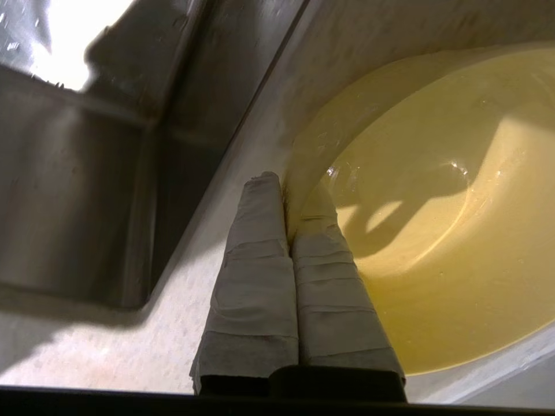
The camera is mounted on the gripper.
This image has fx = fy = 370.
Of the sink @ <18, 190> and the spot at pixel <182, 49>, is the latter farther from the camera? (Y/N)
Y
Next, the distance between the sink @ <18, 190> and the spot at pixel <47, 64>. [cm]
Roughly 12.7 cm.
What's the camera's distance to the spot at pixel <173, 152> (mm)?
I'd estimate 298 mm.
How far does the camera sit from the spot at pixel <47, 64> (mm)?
Close to 306 mm.
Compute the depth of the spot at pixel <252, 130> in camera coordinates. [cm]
Roughly 15.3 cm from the viewpoint.
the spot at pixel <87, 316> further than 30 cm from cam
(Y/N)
N
